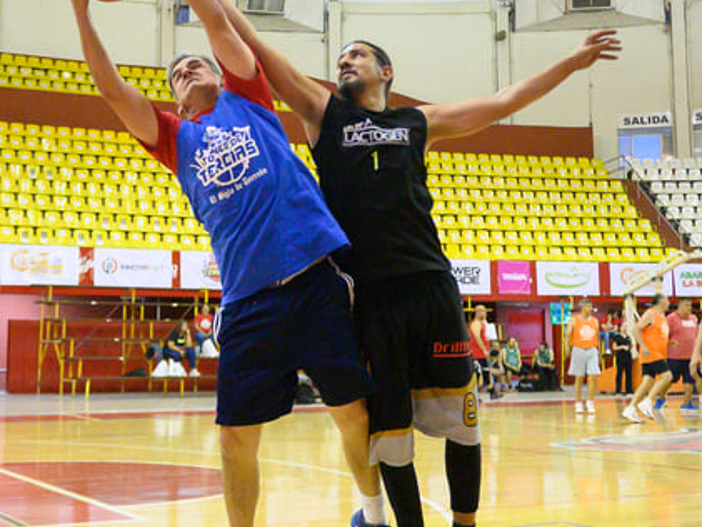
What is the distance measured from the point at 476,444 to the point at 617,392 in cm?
1869

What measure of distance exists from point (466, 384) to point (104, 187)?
18.3 m

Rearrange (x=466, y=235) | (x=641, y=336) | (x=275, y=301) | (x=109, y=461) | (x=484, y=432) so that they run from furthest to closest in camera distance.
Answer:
(x=466, y=235), (x=641, y=336), (x=484, y=432), (x=109, y=461), (x=275, y=301)

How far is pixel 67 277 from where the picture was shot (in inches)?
720

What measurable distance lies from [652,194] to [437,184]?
20.3ft

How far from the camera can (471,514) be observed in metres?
3.90

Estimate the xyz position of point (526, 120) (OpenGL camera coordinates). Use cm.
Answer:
(539, 442, -3108)

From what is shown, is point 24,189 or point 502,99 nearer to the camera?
point 502,99

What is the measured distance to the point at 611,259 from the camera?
951 inches

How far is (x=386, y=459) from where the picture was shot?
149 inches

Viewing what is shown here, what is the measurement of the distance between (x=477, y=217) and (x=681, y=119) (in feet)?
28.6

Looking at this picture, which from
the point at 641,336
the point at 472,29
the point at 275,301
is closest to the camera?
the point at 275,301

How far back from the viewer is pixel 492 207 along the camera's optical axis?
81.7 ft

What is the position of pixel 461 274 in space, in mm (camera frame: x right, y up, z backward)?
(2323, -219, -21456)

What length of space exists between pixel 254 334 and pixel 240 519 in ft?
2.28

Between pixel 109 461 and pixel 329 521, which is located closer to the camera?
pixel 329 521

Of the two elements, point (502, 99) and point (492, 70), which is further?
point (492, 70)

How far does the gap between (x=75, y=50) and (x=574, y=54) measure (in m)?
24.4

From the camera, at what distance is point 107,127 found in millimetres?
23477

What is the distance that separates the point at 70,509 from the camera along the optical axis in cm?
672

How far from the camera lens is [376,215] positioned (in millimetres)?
3816

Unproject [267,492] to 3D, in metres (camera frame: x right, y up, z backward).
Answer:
(-0.63, -1.71, -7.53)

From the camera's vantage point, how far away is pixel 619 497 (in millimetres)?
7396
